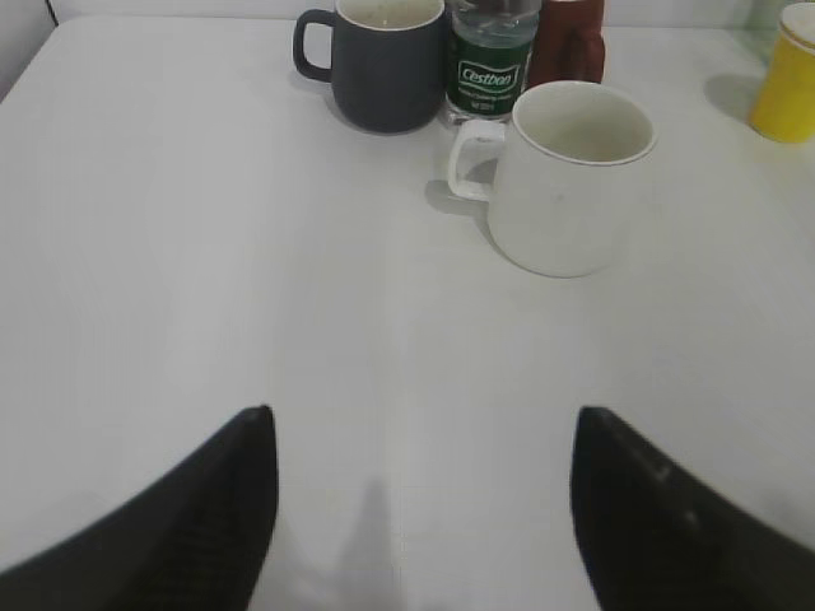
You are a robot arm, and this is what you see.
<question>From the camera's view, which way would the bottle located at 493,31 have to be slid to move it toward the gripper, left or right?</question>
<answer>left</answer>
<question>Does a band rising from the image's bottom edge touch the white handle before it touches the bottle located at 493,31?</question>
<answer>yes</answer>
